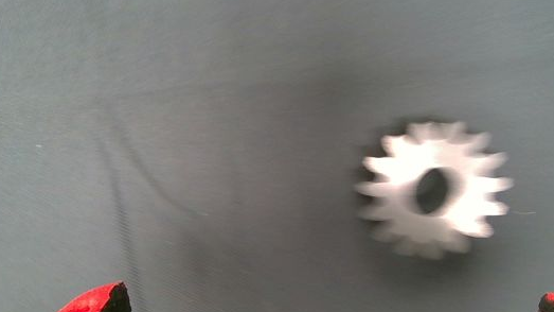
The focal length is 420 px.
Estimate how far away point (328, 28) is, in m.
0.136
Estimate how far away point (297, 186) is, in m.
0.151
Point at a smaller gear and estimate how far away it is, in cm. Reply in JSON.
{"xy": [442, 148], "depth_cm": 14.0}
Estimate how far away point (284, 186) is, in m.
0.151
